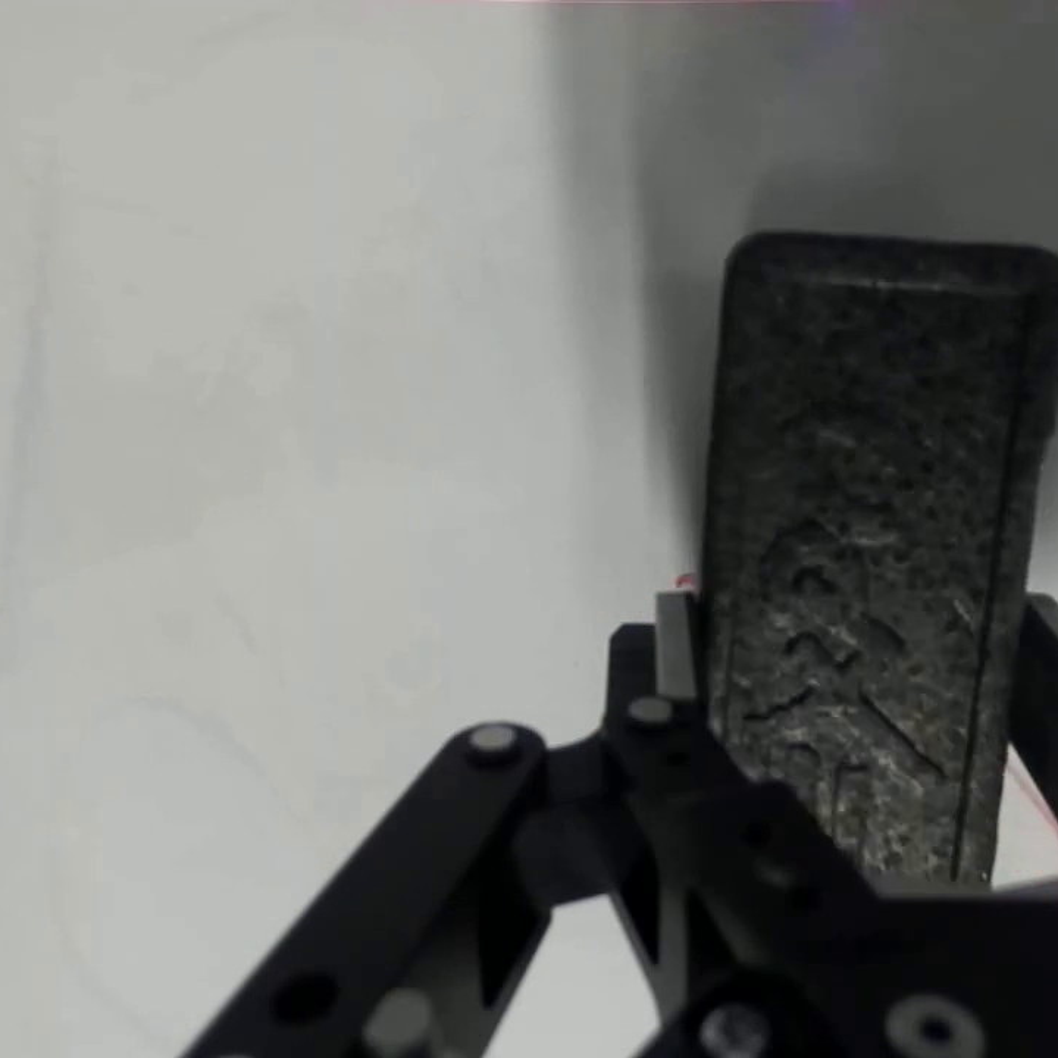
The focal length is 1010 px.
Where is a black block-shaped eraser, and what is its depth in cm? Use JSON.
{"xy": [880, 487], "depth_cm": 15.2}
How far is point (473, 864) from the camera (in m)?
0.100
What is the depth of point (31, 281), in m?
0.207
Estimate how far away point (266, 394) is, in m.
0.208
